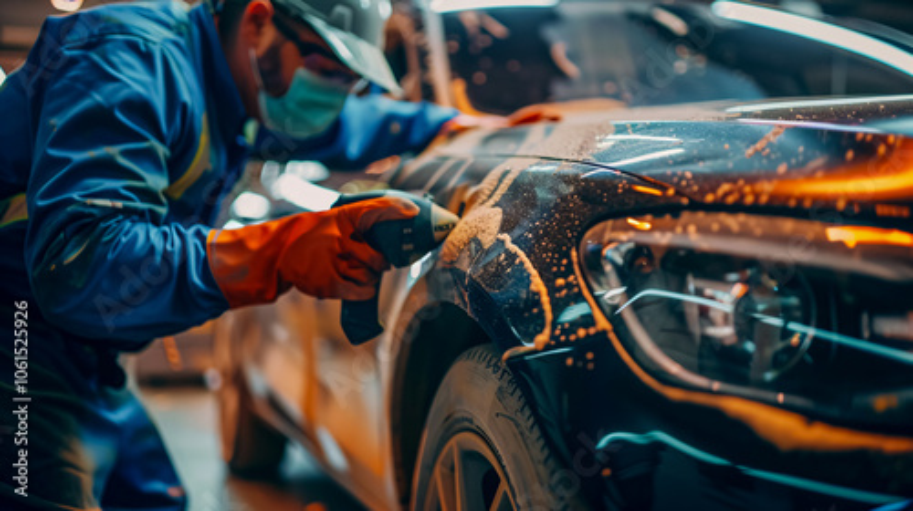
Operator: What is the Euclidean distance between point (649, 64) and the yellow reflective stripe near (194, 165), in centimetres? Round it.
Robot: 101cm
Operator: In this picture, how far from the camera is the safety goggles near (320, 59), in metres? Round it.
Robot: 1.86m
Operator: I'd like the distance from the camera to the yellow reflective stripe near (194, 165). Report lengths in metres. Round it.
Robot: 1.82m
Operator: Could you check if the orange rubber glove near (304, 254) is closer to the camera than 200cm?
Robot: Yes
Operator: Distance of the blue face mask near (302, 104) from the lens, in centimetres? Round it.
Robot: 193cm
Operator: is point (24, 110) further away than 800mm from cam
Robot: Yes
